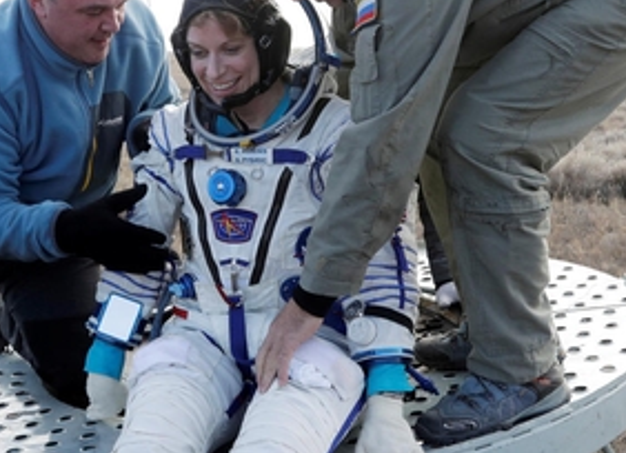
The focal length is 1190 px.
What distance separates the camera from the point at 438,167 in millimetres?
3146

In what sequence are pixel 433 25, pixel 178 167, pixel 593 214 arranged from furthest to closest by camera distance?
pixel 593 214 → pixel 178 167 → pixel 433 25

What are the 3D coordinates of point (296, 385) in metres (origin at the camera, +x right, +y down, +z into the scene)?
(-0.04, 0.35, 2.65)

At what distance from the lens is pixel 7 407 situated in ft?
11.2

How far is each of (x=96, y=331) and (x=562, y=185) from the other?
15.1m

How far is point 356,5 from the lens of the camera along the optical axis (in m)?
2.83

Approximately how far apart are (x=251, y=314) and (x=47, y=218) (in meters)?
0.69

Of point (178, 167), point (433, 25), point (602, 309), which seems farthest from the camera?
point (602, 309)

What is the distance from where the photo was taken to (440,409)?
2830 mm

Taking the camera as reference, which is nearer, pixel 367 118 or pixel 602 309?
pixel 367 118

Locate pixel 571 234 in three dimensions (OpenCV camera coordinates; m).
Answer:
(2.96, 0.10, 14.12)

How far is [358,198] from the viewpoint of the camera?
265 cm

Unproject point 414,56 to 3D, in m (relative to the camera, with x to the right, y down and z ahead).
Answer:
(0.21, -0.36, 2.61)

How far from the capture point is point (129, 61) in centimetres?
386

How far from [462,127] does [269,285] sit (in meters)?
0.59

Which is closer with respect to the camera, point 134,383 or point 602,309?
point 134,383

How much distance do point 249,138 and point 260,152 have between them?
4 cm

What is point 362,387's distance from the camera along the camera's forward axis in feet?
9.10

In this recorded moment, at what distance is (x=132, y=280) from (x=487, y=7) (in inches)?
44.6

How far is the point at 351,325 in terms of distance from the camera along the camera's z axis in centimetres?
281

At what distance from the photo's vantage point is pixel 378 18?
2.63 metres

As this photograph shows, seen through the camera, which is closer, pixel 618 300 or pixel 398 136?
pixel 398 136

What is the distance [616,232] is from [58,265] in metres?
11.3
